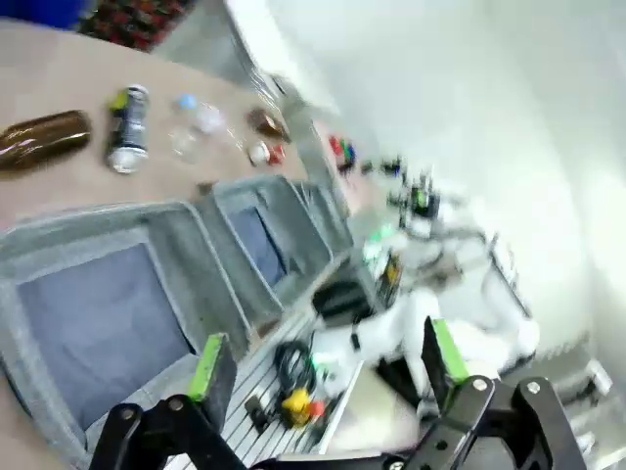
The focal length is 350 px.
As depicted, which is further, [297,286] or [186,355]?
[297,286]

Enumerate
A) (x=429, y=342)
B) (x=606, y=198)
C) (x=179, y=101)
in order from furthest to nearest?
(x=606, y=198) > (x=179, y=101) > (x=429, y=342)

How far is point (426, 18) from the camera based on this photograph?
103.91 inches

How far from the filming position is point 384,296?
210.2 cm

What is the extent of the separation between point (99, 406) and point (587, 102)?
2844mm

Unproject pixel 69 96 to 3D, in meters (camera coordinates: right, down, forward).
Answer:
(-0.336, -0.199, 0.380)

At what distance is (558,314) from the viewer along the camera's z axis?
307.1 centimetres

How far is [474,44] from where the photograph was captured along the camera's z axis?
2.68 meters

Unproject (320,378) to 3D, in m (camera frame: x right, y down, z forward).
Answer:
(0.021, 0.399, 0.976)

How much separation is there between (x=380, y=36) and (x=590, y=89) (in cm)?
185.3

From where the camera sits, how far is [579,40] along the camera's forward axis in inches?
59.60

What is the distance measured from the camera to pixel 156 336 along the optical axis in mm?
403

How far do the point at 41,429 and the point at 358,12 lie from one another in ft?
9.59

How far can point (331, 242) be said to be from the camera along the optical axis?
1102 millimetres

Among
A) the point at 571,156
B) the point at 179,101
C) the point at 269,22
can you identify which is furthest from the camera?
the point at 571,156

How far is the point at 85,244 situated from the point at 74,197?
0.205ft

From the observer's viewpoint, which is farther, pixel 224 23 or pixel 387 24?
pixel 387 24

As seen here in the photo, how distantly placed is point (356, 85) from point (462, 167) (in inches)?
49.77

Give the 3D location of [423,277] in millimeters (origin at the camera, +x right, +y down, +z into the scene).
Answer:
(860, 291, 2680)

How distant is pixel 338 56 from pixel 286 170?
2463 millimetres

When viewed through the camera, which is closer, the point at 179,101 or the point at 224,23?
the point at 179,101

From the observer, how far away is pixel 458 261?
273.2cm

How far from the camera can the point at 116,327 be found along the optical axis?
1.151ft
